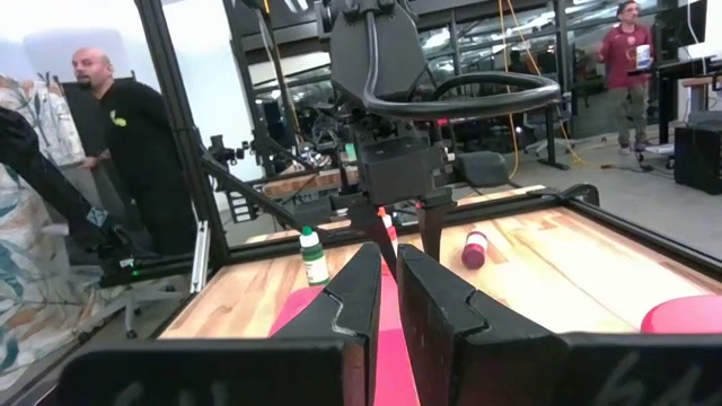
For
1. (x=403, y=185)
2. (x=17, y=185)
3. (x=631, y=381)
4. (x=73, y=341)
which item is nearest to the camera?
(x=631, y=381)

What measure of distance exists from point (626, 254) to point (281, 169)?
6.465ft

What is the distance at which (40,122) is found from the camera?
2.619 m

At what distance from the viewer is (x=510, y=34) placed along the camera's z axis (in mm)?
4590

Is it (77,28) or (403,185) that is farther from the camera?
(77,28)

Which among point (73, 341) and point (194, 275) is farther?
point (73, 341)

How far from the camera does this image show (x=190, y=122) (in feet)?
2.392

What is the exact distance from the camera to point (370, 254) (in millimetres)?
96

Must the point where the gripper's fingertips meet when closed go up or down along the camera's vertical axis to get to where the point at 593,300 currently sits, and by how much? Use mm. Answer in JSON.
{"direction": "down", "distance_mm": 98}

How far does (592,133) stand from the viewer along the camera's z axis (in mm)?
4629

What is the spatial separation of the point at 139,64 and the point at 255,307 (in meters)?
3.525

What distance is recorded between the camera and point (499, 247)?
2.033 ft

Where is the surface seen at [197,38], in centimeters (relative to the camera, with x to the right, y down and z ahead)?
(-153.2, -154.6, 348.0)

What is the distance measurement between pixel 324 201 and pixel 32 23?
13.236 ft

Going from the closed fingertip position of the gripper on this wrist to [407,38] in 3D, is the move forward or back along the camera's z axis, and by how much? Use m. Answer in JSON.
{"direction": "forward", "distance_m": 0.127}

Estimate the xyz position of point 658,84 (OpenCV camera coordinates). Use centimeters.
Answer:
(308.2, -119.8, 372.7)

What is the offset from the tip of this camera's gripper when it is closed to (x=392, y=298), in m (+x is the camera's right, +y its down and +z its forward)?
(0.037, 0.120, 0.414)

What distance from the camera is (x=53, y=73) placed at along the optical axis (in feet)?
9.951

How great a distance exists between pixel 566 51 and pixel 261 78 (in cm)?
378.4

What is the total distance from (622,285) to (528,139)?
4888mm

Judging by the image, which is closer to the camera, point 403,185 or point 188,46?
point 403,185

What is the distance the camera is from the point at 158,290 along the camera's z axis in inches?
106.37

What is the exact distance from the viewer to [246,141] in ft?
8.025

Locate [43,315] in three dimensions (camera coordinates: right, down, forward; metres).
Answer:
(-2.154, 0.784, 2.483)

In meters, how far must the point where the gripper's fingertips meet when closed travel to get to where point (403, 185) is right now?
0.162

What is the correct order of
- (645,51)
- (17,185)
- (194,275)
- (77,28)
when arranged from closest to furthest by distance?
(194,275), (17,185), (77,28), (645,51)

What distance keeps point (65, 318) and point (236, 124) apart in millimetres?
2070
